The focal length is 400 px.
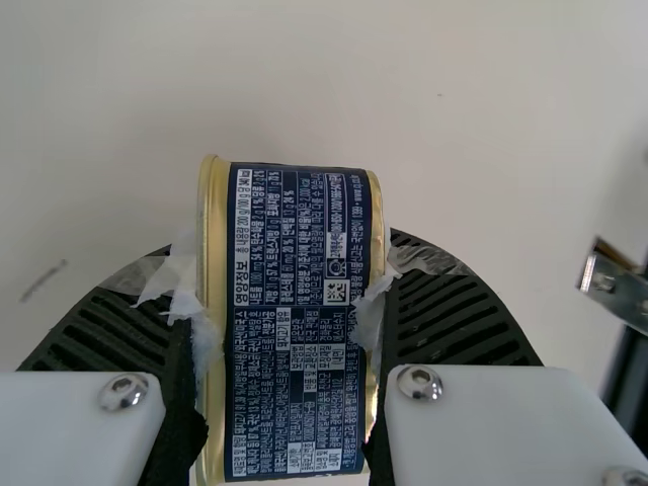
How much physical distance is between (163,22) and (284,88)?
64mm

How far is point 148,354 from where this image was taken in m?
0.081

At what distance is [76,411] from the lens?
6.3 centimetres

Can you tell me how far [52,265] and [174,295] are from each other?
109 mm

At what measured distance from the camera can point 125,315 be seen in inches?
3.57

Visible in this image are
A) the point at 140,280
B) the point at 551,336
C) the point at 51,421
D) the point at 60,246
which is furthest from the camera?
the point at 551,336

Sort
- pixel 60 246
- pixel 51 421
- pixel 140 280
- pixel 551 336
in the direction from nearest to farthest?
pixel 51 421 < pixel 140 280 < pixel 60 246 < pixel 551 336

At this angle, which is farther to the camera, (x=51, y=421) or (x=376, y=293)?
(x=376, y=293)

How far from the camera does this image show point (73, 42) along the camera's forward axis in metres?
0.178

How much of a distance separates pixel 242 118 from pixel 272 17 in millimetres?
56

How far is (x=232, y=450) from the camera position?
0.336 ft

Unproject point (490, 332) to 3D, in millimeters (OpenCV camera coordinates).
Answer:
(36, 21, 86)

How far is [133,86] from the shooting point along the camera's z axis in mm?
184

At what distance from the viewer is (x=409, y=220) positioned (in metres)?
0.228

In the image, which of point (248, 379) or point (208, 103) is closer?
point (248, 379)

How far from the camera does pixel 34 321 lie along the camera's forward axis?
0.540 feet

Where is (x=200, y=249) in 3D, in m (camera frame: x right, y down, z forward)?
(-0.031, 0.003, 0.099)

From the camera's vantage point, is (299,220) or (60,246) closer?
(299,220)

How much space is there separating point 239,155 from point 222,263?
0.107 m

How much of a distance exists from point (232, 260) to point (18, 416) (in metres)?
0.051

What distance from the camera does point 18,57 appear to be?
0.172m

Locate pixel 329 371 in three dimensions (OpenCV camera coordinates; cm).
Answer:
(0.1, 3.6, 10.5)
